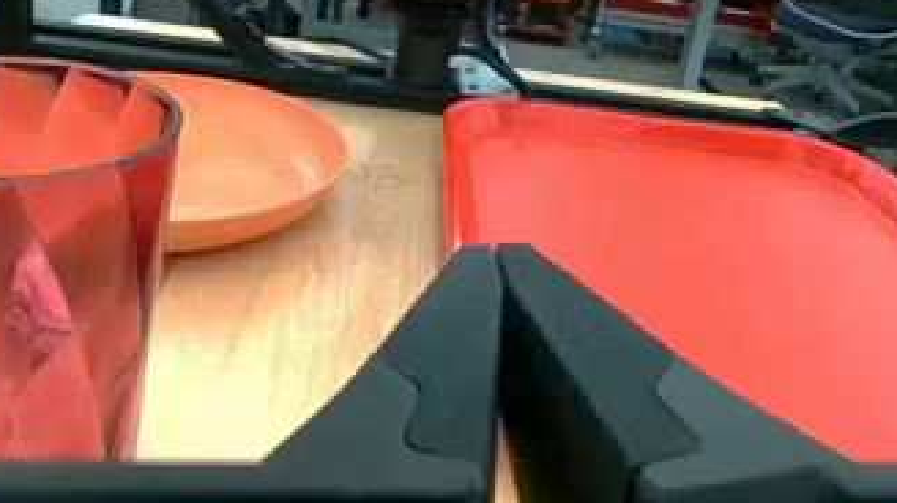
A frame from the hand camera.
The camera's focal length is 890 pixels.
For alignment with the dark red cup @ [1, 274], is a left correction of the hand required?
yep

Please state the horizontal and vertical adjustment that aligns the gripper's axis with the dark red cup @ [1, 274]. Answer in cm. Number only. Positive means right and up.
-9.9, -4.2

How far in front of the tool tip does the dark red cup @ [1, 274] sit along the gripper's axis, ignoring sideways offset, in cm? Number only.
7.4

